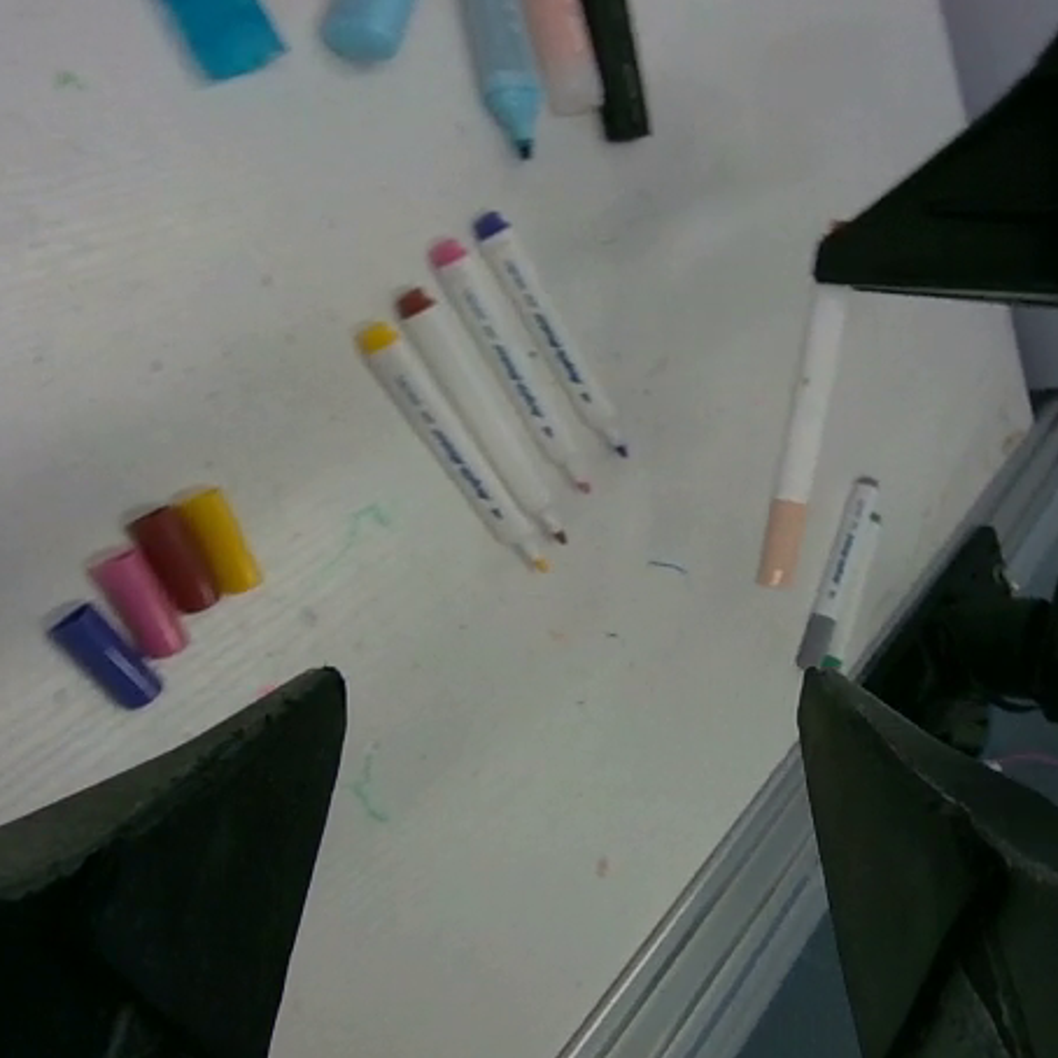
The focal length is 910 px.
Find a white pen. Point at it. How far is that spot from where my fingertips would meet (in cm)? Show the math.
Where the fingertips would meet: at (584, 675), depth ≈ 14.8 cm
White pen: at (504, 250), depth ≈ 33.6 cm
Ahead = object depth - fingertip depth = 33.6 - 14.8 = 18.8 cm
Right of the fingertips ≈ -4.0 cm
Down from the fingertips ≈ -12.6 cm
Total distance = √(ahead² + right² + down²) = √(18.8² + (-4.0)² + (-12.6)²) = 23.0 cm
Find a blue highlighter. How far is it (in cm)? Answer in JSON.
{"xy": [369, 15], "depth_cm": 28.6}
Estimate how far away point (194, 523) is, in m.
0.256
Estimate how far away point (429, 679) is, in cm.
32.2
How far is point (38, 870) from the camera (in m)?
0.071
